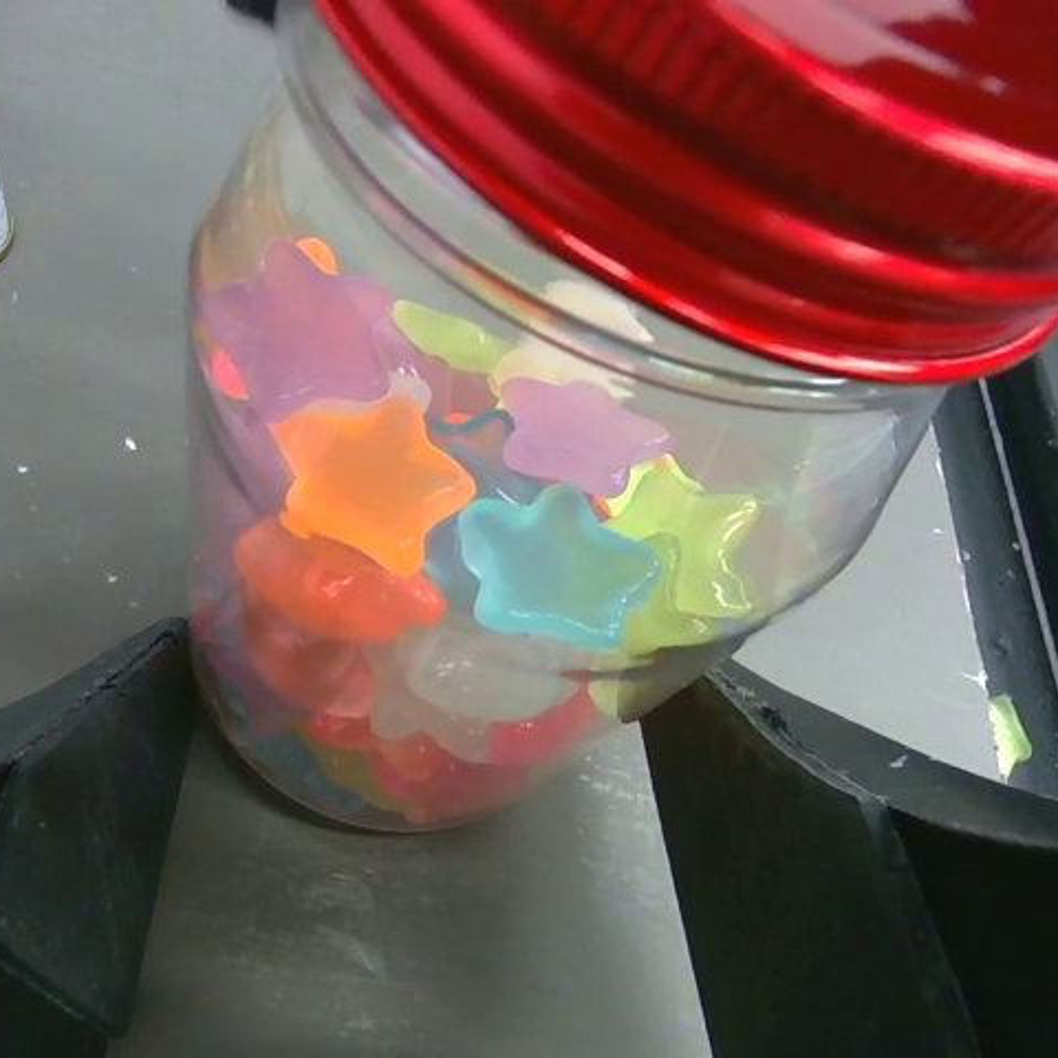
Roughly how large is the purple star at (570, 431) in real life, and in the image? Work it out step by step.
Physical span ~ 1.4 cm
Edges: (509, 412), (652, 458)
Span in the image = sqrt((652 - 509)**2 + (458 - 412)**2) = 150 px
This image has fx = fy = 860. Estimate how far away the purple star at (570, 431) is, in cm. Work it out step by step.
Depth = focal length * physical span / span in the image = 860 * 1.4 / 150 = 8.0 cm
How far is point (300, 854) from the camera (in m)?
0.14
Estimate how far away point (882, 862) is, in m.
0.07
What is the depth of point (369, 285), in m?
0.08
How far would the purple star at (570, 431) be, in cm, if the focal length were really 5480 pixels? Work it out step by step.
Depth = focal length * physical span / span in the image = 5480 * 1.4 / 150 = 51.1 cm
